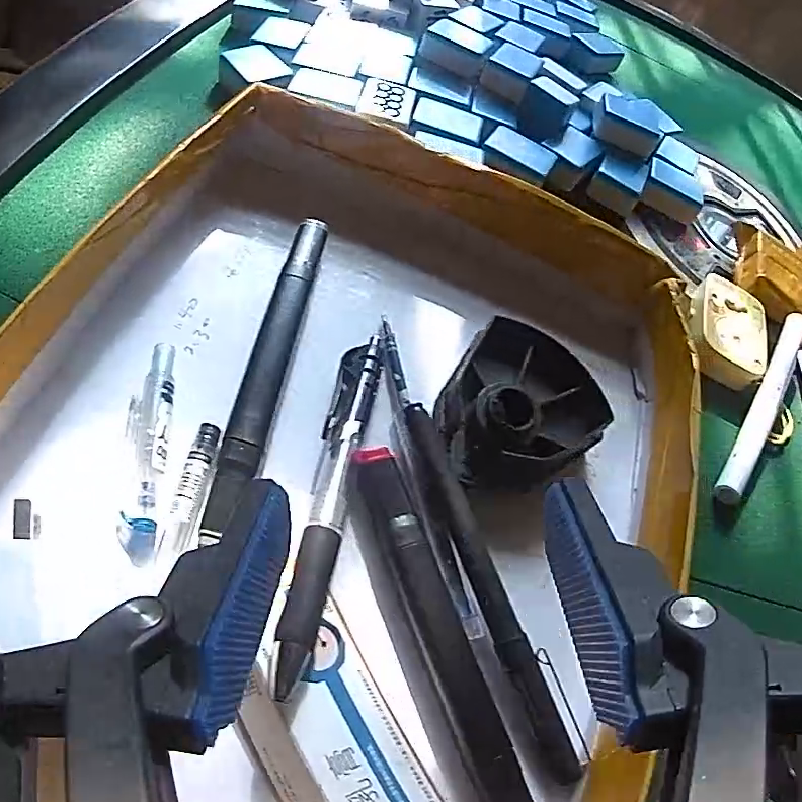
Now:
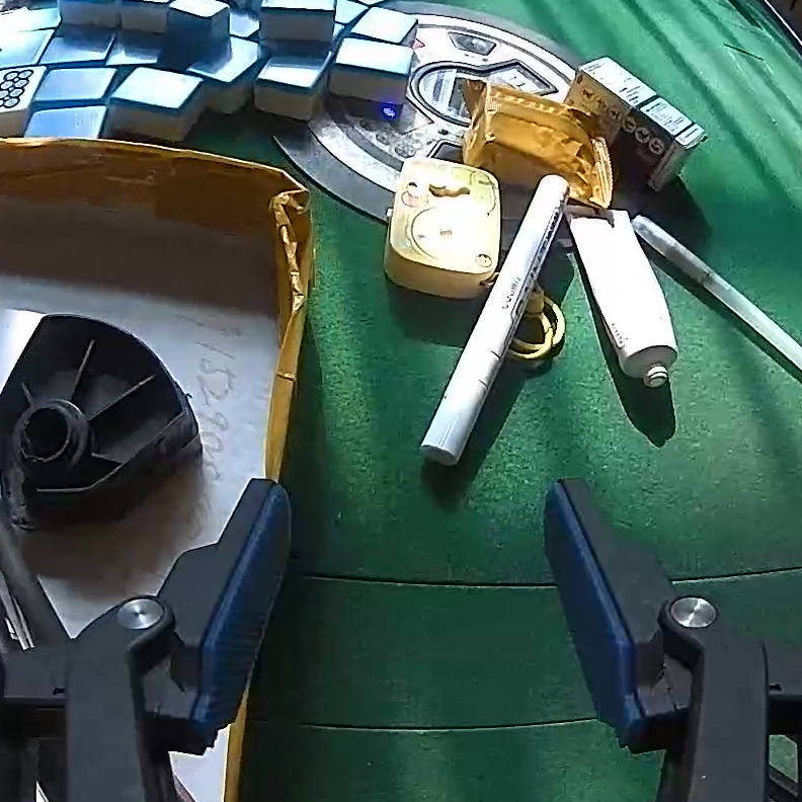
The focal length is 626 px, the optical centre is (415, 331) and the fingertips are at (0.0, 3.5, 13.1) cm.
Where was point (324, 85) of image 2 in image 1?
[643, 193]
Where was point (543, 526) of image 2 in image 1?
[777, 562]
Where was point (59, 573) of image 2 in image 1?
[487, 528]
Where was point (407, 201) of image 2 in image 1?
[712, 306]
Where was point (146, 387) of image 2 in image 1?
[575, 394]
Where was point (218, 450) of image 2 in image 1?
[595, 455]
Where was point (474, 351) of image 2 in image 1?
[749, 430]
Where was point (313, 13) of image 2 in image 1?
[644, 131]
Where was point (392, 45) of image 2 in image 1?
[686, 174]
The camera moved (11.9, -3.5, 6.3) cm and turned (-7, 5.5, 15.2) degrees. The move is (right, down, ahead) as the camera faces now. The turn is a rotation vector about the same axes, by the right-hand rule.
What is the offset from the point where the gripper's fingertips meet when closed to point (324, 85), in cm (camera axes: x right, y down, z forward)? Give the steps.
In image 1: (643, 193)
Lens distortion: too large to triangulate
Depth by eye: about 30.3 cm
Right of the camera: about -4.7 cm
Down from the camera: about -12.7 cm
Offset = (right, down, depth) - fingertips = (-4.7, -12.7, 30.3) - (0.0, 3.5, 13.1) = (-4.7, -16.2, 17.2) cm
Between the fingers? no
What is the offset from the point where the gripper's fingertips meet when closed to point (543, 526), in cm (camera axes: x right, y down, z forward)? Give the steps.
In image 1: (777, 562)
Lens distortion: too large to triangulate
Depth by eye: about 20.7 cm
Right of the camera: about 4.5 cm
Down from the camera: about 6.8 cm
Offset = (right, down, depth) - fingertips = (4.5, 6.8, 20.7) - (0.0, 3.5, 13.1) = (4.5, 3.3, 7.6) cm
Between the fingers? no
